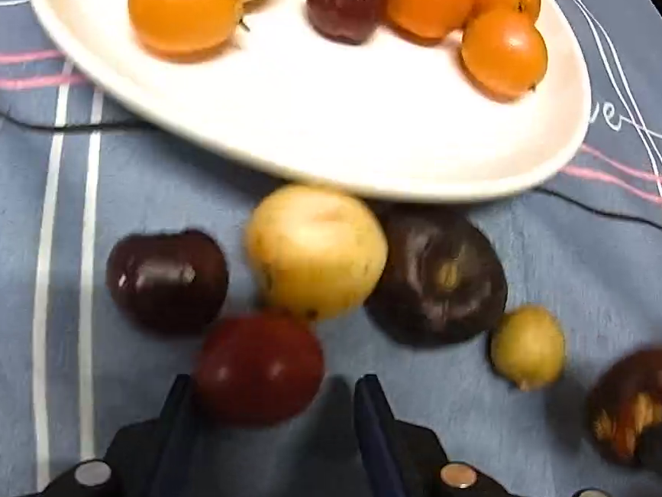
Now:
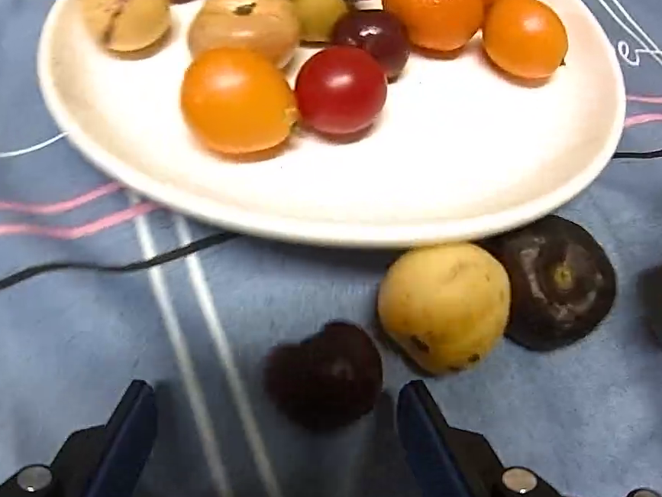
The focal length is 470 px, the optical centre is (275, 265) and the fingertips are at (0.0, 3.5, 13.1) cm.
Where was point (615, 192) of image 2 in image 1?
[543, 227]
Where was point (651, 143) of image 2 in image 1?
[600, 201]
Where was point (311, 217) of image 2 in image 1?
[214, 125]
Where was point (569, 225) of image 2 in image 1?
[474, 231]
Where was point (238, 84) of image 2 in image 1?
out of view
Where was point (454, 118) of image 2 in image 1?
[401, 96]
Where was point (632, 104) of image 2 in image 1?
[594, 159]
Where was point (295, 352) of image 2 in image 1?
[142, 243]
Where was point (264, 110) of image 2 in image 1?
[206, 20]
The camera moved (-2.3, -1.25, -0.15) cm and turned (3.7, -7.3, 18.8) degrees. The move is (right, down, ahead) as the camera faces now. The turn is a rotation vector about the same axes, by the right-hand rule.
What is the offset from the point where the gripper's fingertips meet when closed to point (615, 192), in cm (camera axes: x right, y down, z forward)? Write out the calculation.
Same point in image 1: (543, 227)
Lens distortion: large, but it mostly cancels out here
Corrected for the turn = (543, 227) rotated by (-3.7, 7.3, -18.8) degrees = (600, 154)
Parallax in y = 154 - 192 = -38 px
Pixels from centre = 154 - 265 = -111 px
Depth = (focal length * move down - pixels from centre * move ahead) / parallax = (470 * (-1.25) - (-111) * (-0.15)) / (-38) = (-587.5 - 16.65) / (-38) = -604.15 / (-38) = 15.9 cm
Right of the camera ≈ 14.4 cm
Down from the camera ≈ -3.1 cm
Offset = (right, down, depth) - fingertips = (14.4, -3.1, 15.9) - (0.0, 3.5, 13.1) = (14.4, -6.6, 2.8) cm
Would the fingertips close on that exact spot? no
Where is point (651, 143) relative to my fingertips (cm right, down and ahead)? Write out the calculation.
Same point in image 1: (600, 201)
Lens distortion: large, but it mostly cancels out here
Corrected for the turn = (600, 201) rotated by (-3.7, 7.3, -18.8) degrees = (653, 107)
Parallax in y = 107 - 143 = -36 px
Pixels from centre = 107 - 265 = -158 px
Depth = (focal length * move down - pixels from centre * move ahead) / parallax = (470 * (-1.25) - (-158) * (-0.15)) / (-36) = (-587.5 - 23.7) / (-36) = -611.2 / (-36) = 17.0 cm
Right of the camera ≈ 18.6 cm
Down from the camera ≈ -6.0 cm
Offset = (right, down, depth) - fingertips = (18.6, -6.0, 17.0) - (0.0, 3.5, 13.1) = (18.6, -9.5, 3.9) cm
Would the fingertips close on that exact spot? no
